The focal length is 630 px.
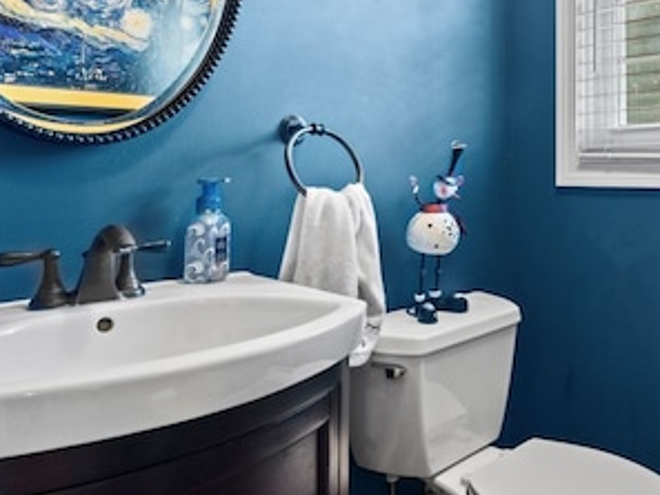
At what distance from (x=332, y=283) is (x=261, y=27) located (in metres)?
0.55

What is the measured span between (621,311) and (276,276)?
90 cm

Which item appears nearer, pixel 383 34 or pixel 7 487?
pixel 7 487

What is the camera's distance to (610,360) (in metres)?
1.65

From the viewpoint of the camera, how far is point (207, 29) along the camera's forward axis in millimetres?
1264

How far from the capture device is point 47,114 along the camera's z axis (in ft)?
3.76

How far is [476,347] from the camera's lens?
1473 mm

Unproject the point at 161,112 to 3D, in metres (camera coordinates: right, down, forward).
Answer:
(-0.29, -0.25, 1.23)

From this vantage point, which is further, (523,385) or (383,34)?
(523,385)

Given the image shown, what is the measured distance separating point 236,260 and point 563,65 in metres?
1.03

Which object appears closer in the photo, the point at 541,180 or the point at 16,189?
the point at 16,189

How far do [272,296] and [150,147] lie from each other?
1.19ft

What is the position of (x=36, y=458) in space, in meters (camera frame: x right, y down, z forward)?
(-0.27, 0.20, 0.73)

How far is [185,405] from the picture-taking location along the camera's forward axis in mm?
775

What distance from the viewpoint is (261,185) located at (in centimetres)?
138

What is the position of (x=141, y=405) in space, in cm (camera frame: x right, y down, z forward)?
(-18, 16, 75)

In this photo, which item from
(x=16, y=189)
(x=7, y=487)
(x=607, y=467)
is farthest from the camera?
(x=607, y=467)

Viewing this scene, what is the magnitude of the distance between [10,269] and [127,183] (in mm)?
217

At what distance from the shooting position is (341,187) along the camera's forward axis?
1508mm

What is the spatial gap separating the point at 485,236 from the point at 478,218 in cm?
6

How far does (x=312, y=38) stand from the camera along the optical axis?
1.41 metres

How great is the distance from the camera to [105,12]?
46.5 inches

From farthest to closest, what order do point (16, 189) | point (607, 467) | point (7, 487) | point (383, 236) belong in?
point (383, 236) → point (607, 467) → point (16, 189) → point (7, 487)
